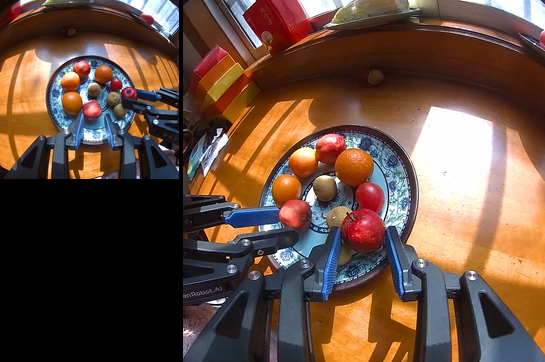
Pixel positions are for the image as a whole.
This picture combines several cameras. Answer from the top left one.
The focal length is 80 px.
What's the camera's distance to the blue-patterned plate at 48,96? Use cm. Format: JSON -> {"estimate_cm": 13.0}
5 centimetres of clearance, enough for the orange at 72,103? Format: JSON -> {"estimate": true}
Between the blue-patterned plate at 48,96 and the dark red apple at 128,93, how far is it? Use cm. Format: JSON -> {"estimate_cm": 13.6}
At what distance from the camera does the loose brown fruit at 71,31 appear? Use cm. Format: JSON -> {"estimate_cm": 20.0}
